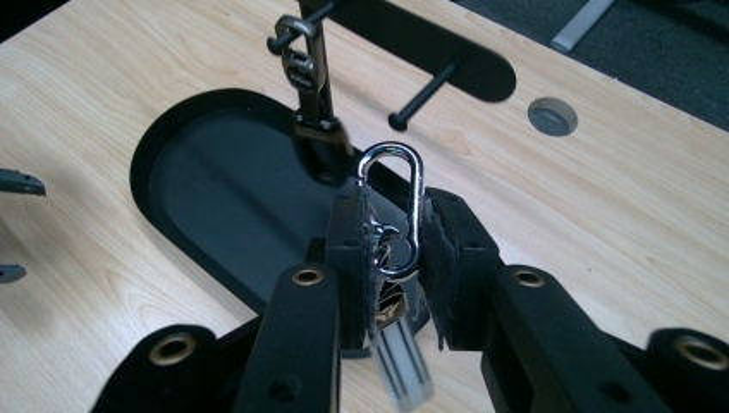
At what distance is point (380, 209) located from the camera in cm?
33.2

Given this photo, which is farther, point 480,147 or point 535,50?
point 535,50

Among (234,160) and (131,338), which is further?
(234,160)

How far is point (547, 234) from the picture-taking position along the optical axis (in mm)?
323

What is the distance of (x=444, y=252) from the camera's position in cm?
8.1

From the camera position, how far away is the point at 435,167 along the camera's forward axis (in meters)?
0.35

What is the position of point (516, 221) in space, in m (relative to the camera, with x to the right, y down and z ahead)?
(0.135, 0.013, 0.329)

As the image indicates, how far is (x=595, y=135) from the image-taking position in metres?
0.37

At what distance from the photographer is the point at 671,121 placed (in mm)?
373

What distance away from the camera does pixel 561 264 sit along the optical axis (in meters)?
0.31

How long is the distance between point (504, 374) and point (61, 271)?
37.4 centimetres

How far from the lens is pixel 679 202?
13.23 inches

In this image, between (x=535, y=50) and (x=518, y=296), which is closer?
(x=518, y=296)

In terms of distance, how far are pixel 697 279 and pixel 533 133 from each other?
18.1 cm

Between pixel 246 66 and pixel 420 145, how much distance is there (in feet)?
0.69

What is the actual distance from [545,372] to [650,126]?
1.397 feet

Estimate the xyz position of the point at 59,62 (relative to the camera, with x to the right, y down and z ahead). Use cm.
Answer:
(-33.6, -15.8, 41.0)
